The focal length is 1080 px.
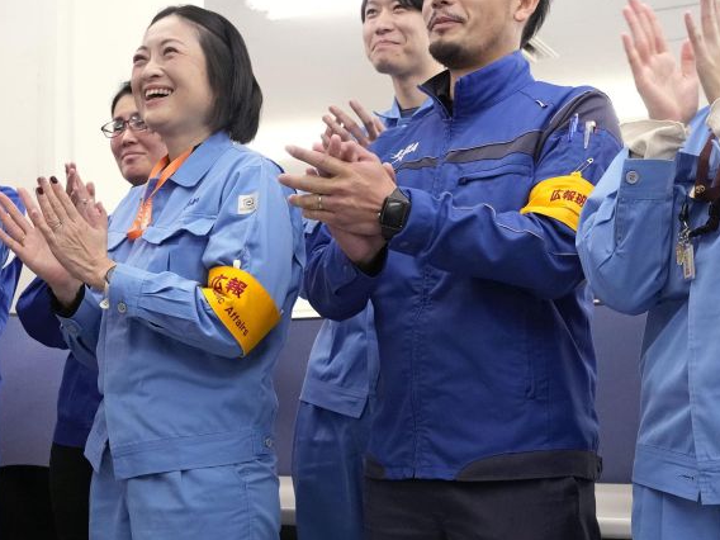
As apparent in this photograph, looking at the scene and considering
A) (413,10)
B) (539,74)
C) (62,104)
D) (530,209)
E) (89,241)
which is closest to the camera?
(530,209)

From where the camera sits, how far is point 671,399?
1324 mm

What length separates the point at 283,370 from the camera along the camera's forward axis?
3.08 metres

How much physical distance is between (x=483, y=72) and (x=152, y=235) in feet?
2.23

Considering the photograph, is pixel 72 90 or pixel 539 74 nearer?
pixel 72 90

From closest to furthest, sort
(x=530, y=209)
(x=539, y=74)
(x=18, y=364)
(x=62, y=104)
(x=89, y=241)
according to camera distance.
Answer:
(x=530, y=209)
(x=89, y=241)
(x=18, y=364)
(x=62, y=104)
(x=539, y=74)

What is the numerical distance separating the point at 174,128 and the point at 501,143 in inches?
27.5

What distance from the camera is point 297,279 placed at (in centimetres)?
205

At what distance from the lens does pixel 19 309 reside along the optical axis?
2511mm

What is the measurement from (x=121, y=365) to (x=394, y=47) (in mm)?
1019

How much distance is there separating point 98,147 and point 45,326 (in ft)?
6.32

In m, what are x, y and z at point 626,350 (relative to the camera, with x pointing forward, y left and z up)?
(2.60, -0.65, -0.20)

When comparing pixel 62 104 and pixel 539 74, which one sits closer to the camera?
pixel 62 104

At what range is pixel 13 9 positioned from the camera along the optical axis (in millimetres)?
4293

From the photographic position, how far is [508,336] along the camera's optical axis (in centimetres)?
168

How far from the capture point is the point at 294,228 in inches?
79.9

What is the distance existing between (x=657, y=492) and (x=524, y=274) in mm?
414

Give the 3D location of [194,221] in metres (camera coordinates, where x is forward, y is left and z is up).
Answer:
(2.00, 0.30, 0.09)

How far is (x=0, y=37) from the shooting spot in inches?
170

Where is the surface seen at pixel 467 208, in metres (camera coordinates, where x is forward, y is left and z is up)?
(1.61, -0.16, 0.09)

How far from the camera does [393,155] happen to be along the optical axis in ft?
6.53

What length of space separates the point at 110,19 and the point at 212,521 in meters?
3.05

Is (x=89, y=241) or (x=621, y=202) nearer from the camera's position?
(x=621, y=202)
